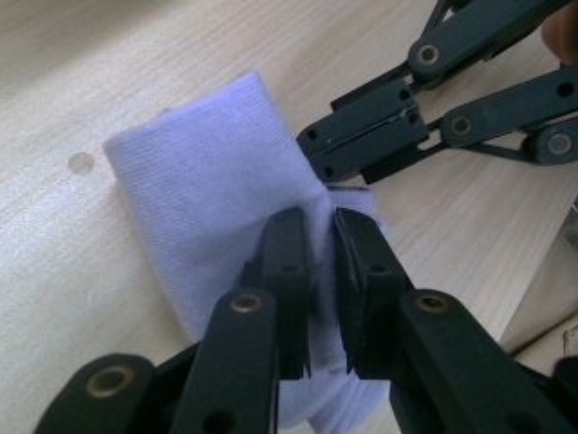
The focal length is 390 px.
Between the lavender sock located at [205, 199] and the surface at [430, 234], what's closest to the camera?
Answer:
the lavender sock located at [205, 199]
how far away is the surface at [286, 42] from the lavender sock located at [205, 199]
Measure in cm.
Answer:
9.0 cm
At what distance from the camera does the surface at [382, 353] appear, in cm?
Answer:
7.4 cm
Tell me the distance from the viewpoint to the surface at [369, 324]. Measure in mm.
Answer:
73 mm
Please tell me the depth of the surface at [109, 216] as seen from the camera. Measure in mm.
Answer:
109 mm
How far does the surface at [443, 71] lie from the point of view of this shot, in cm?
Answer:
10.7 cm
